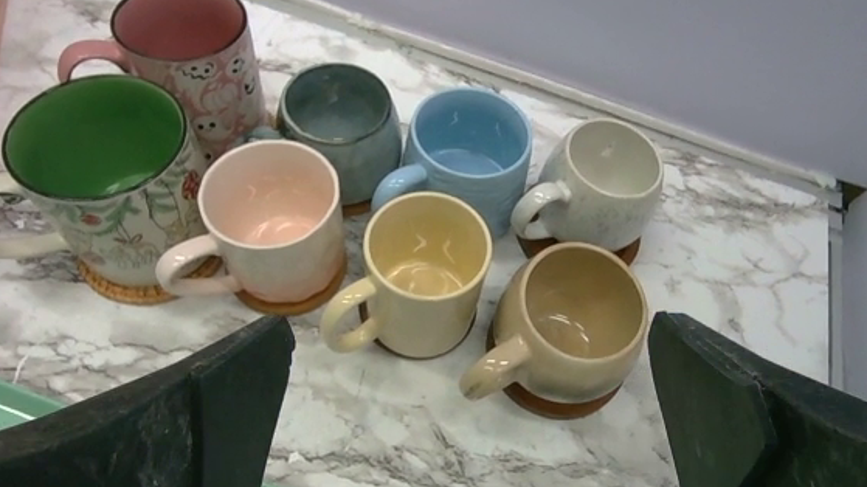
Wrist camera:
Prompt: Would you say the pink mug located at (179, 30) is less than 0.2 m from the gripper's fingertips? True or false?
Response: false

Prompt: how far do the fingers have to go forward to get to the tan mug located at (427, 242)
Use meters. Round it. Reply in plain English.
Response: The approach depth from the fingertips to the tan mug located at (427, 242) is about 0.20 m.

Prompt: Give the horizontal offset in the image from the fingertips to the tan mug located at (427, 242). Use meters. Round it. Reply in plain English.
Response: Measured sideways from the fingers, the position of the tan mug located at (427, 242) is 0.04 m left.

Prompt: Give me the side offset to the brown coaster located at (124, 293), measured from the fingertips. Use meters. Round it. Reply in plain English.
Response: With respect to the gripper tips, the lateral displacement of the brown coaster located at (124, 293) is 0.26 m left.

